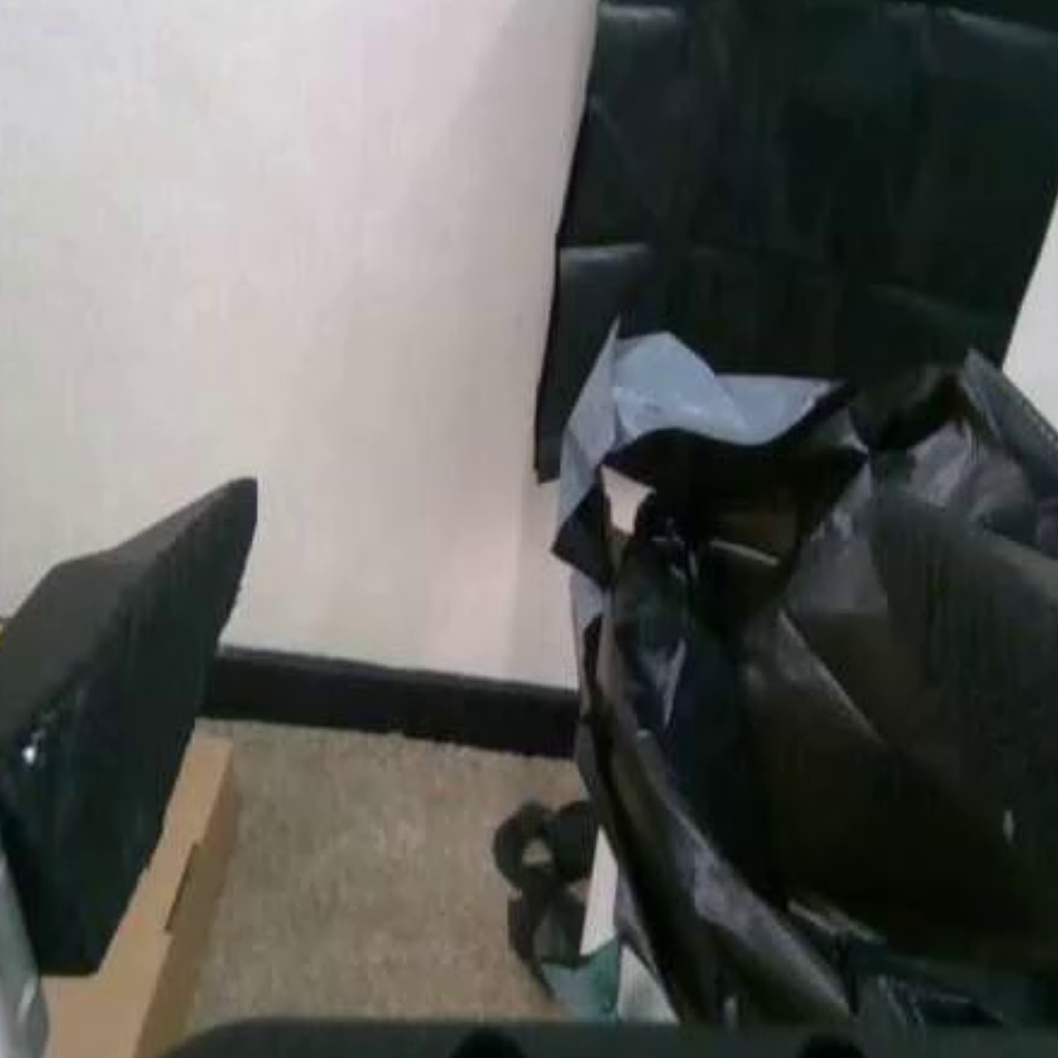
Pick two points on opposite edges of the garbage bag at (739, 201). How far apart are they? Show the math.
Physical span ≈ 28.0 cm
Opposite edges: (568, 201), (1054, 201)
Span in pixels = 1054 - 568 = 486 px
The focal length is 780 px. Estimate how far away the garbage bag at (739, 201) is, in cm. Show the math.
Distance from the camera = focal length × physical span / span in pixels = 780 × 28.0 / 486 = 44.9 cm
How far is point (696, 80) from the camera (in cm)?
42.7
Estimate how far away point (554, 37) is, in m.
0.453
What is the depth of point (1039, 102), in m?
0.431
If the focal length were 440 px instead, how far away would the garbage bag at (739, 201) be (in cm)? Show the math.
Distance from the camera = focal length × physical span / span in pixels = 440 × 28.0 / 486 = 25.3 cm
